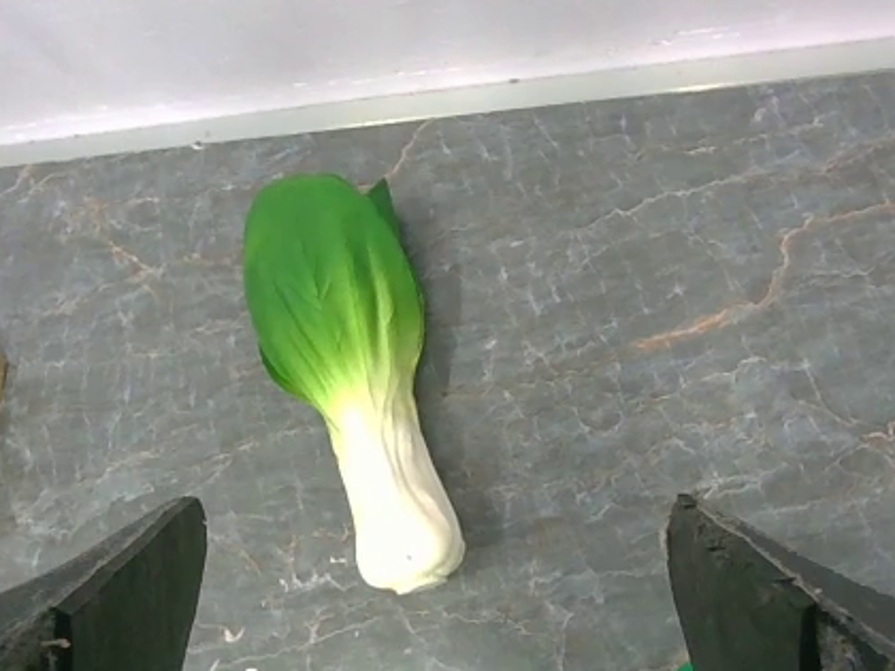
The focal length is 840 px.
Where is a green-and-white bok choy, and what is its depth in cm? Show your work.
Location: (348, 373)
Opposite edges: (299, 175), (417, 589)
Apparent size = √((417 - 299)² + (589 - 175)²) = 430 px
True size ≈ 23.5 cm
Depth = focal length × true size / apparent size = 840 × 23.5 / 430 = 45.9 cm
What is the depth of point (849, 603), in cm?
9.5
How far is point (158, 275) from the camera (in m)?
0.554
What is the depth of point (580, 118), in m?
0.516
